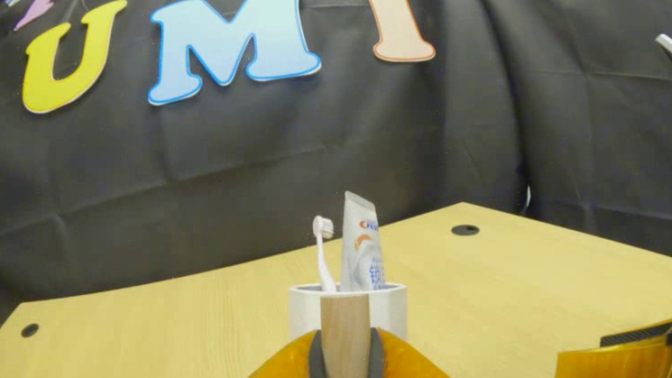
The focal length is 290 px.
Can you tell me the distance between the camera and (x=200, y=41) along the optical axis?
1.851 feet

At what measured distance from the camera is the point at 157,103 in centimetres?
54.3

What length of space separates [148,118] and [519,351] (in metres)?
0.790

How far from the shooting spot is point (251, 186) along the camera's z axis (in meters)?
0.620

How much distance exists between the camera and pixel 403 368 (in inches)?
3.46

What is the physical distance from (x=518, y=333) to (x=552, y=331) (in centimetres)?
4.5

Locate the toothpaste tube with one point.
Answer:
(360, 244)

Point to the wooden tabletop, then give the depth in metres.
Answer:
[140,349], 0.266 metres

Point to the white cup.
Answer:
[392, 305]

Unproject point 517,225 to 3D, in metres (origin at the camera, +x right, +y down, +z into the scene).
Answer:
(0.391, 0.080, 0.530)

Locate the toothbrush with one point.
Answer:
(326, 271)

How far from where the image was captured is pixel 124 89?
511 millimetres

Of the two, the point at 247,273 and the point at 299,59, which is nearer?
the point at 247,273

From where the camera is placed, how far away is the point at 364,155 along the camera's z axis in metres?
0.712

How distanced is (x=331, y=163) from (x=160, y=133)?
410 millimetres

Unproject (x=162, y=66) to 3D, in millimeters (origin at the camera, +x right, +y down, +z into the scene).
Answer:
(-409, -342, 540)

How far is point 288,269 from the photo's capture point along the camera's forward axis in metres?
0.500

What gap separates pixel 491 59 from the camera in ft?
2.701

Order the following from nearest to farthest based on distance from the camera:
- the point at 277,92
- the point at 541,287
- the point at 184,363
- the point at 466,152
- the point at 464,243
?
the point at 184,363
the point at 541,287
the point at 464,243
the point at 277,92
the point at 466,152

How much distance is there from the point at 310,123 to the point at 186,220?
0.379m

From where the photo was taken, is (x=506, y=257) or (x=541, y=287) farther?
(x=506, y=257)
